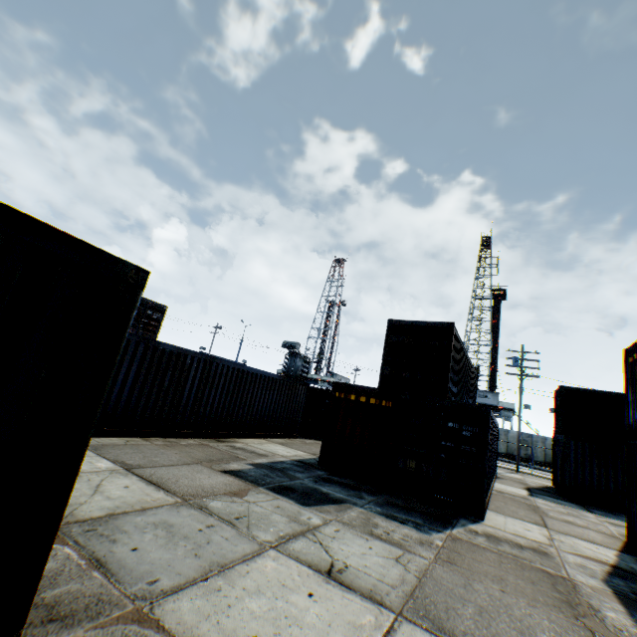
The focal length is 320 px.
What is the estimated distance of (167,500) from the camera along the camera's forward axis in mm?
5594

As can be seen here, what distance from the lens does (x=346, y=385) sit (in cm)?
1170

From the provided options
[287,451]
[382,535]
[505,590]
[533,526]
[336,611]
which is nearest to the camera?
[336,611]

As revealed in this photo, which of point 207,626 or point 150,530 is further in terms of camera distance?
point 150,530

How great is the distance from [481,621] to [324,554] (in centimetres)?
209

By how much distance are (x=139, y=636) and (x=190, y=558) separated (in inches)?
52.1

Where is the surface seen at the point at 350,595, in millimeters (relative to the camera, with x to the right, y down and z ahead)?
(394, 3372, 3875)

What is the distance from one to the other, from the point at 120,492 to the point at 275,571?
127 inches

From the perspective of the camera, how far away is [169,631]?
110 inches

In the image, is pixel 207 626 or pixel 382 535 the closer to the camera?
pixel 207 626

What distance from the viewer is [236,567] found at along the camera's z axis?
396 centimetres

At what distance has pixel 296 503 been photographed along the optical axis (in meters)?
6.83

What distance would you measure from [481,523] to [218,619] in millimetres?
7728

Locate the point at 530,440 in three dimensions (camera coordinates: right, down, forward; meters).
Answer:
(24.74, 14.26, 37.25)

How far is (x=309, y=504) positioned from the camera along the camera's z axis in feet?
22.8

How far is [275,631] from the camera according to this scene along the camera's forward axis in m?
3.04

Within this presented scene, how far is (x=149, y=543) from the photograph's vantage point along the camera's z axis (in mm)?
4098

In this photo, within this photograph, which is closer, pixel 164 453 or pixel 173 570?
pixel 173 570

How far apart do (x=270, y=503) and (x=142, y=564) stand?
3.19m

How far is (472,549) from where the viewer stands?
6223 millimetres

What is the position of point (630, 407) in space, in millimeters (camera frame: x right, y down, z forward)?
(10225, 2919, 10438)

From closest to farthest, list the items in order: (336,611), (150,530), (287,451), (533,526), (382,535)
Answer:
(336,611) → (150,530) → (382,535) → (533,526) → (287,451)

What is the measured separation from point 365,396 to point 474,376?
12366mm
